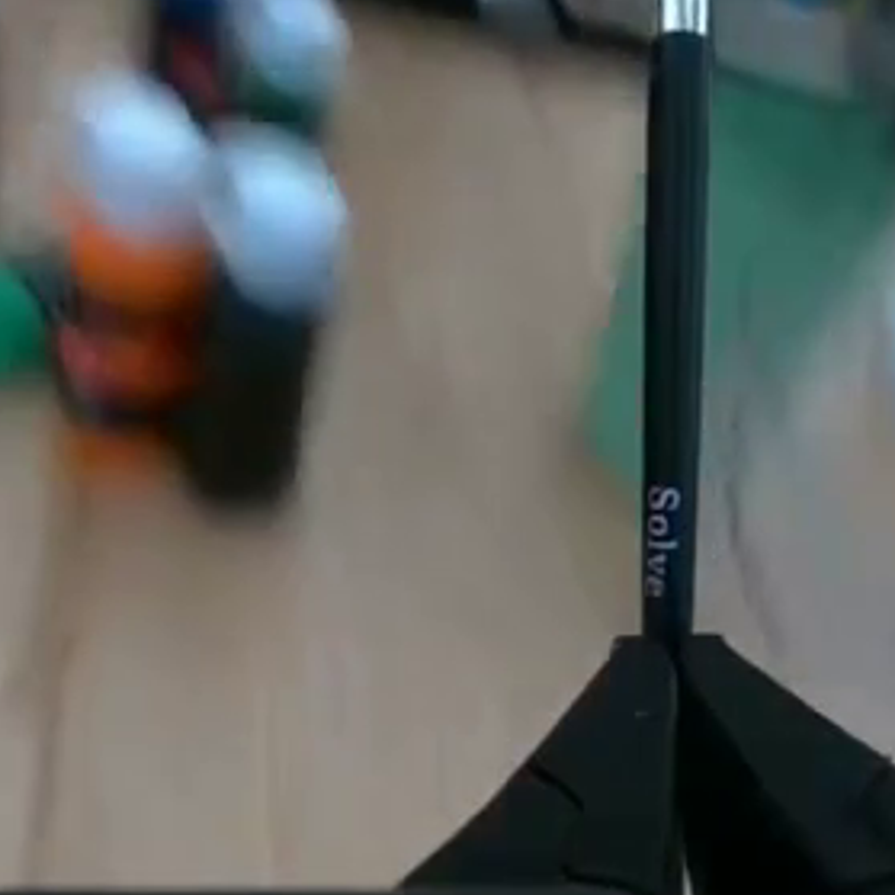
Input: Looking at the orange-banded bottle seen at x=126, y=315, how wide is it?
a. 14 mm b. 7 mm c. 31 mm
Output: c
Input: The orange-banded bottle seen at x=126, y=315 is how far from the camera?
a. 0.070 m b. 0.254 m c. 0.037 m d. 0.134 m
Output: b
